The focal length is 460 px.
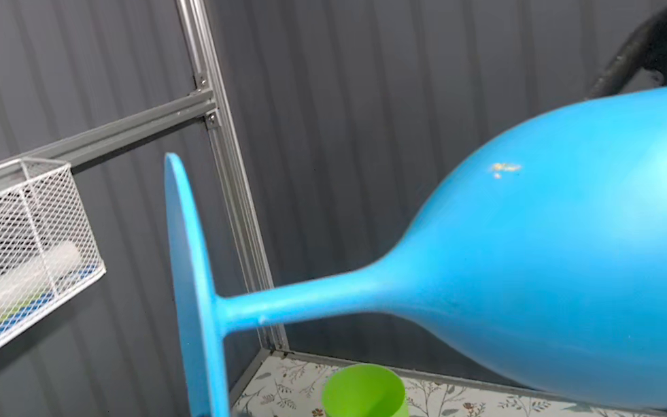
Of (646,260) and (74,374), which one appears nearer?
(646,260)

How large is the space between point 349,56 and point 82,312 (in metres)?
0.489

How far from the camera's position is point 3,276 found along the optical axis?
35.4cm

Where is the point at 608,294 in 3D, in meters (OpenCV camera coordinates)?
(0.057, 0.017, 0.119)

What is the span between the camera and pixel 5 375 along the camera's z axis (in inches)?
16.82

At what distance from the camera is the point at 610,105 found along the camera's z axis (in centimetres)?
14.6

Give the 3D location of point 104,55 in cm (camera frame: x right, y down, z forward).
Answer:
(-30.9, -19.5, 55.7)

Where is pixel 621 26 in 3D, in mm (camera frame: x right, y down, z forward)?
(297, -186, 571)

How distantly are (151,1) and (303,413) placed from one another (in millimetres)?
632

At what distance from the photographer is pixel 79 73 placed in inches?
20.39

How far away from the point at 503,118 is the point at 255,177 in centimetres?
38.7

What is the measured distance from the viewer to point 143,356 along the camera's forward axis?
61.6 centimetres

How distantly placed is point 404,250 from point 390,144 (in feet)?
1.924

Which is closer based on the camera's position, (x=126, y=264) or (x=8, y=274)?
(x=8, y=274)

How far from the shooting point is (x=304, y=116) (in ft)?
2.397

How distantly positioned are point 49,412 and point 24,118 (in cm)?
31.9

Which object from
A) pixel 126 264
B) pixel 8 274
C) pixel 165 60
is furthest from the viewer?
pixel 165 60

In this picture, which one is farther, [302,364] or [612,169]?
[302,364]

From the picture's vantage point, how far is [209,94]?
0.739m

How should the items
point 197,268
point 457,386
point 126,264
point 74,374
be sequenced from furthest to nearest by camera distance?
point 457,386
point 126,264
point 74,374
point 197,268

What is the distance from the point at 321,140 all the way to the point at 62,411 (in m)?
0.503

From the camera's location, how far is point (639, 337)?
0.120m

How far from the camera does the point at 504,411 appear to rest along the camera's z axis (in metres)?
0.680
